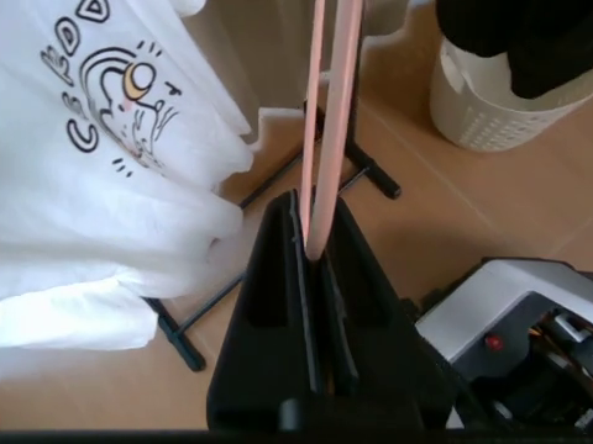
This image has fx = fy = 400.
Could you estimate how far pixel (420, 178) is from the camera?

Seen from the camera, pixel (420, 178) lies at a depth of 117.9 cm.

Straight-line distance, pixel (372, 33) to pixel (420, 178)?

The estimated distance from pixel (420, 178) to pixel (372, 33) is 48.0 cm.

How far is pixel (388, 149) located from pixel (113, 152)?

The distance from pixel (388, 149) to pixel (113, 152) is 94.5 cm.

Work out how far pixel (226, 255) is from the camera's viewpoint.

The z-distance from the camera to pixel (226, 255) is 119.5 cm.

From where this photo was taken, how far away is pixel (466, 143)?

The range from the camera to pixel (466, 143) is 112.8 cm.

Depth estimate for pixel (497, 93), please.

The camera is separated from pixel (497, 93) by 119.3 cm.

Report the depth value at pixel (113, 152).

The camera depth at pixel (113, 152) is 39.7 cm.

